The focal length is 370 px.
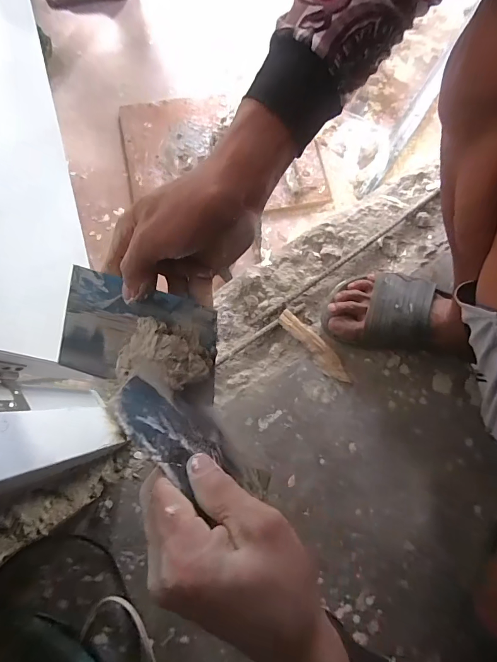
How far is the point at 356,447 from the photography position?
567mm

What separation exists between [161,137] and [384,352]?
80.0 cm

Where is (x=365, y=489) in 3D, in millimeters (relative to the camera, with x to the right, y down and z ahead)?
(176, 239, 560)

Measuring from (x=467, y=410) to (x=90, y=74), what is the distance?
123.4 centimetres

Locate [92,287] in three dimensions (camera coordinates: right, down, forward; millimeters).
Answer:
(-126, -35, 300)

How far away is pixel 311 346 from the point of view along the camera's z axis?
589 mm

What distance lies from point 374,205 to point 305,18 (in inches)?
17.83

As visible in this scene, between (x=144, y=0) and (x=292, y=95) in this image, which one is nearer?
(x=292, y=95)

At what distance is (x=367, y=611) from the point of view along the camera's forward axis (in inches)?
20.69

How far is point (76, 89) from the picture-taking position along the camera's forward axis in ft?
3.33

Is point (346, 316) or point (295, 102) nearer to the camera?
point (295, 102)

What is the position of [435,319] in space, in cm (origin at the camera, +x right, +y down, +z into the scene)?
(25.6, -1.5, 50.9)

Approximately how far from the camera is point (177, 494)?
21.7 cm

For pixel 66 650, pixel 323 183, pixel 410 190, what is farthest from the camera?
pixel 323 183

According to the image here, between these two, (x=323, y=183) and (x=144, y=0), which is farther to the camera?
(x=144, y=0)

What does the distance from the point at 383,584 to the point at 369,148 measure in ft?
3.10

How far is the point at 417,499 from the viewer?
55.4 centimetres

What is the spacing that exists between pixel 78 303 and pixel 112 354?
5.1 cm

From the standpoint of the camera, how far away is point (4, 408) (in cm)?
34.7

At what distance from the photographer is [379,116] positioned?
0.99m

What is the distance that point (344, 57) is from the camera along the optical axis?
0.26 metres

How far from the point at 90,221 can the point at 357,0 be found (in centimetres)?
84.3

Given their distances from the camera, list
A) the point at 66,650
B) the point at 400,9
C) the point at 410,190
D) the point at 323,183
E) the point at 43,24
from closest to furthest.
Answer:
the point at 400,9, the point at 66,650, the point at 410,190, the point at 323,183, the point at 43,24
